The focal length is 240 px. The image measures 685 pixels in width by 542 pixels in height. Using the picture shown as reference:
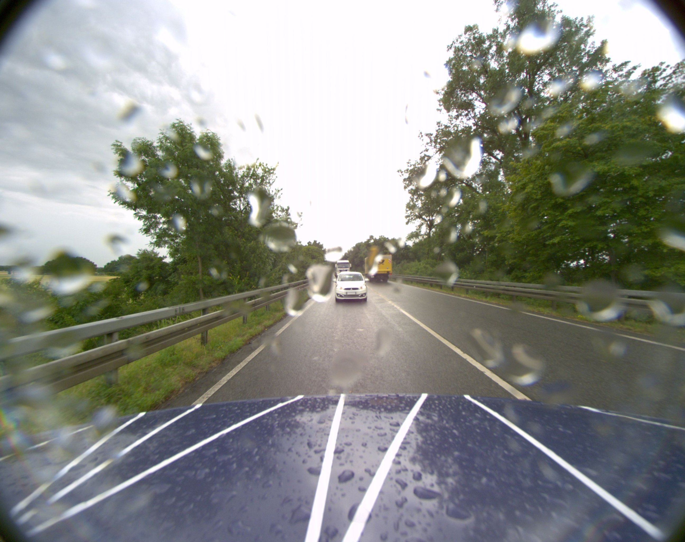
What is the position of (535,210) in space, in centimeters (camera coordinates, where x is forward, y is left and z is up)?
(1188, -945, 312)

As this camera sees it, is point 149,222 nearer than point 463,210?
Yes

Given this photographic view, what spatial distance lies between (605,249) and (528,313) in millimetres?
3577

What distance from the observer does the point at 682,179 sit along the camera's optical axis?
26.1ft

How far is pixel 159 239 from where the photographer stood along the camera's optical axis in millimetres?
10958

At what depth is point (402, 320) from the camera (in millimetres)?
7893

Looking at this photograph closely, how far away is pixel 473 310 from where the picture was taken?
944 centimetres

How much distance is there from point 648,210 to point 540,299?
5.45 m

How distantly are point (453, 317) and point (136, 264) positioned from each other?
2224 centimetres

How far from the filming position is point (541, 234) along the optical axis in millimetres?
10781

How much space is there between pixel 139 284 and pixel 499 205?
88.7 feet

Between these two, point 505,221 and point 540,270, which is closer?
point 540,270

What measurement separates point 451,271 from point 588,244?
1239 cm

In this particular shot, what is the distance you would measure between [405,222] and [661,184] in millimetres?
40481

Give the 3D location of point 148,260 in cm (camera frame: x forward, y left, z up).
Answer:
(1827, 1484, 99)

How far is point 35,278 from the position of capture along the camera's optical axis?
10139 mm

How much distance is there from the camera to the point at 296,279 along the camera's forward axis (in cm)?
2101

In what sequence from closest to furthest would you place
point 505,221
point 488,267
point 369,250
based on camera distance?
point 505,221
point 488,267
point 369,250

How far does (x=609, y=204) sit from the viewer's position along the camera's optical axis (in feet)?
26.3

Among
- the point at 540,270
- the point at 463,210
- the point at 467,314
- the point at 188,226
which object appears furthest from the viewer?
the point at 463,210

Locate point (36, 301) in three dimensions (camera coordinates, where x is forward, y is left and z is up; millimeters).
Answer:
(10199, 13014, -1181)

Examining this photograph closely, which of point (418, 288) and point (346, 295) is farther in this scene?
point (418, 288)

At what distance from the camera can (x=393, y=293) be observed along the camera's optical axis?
16368 mm
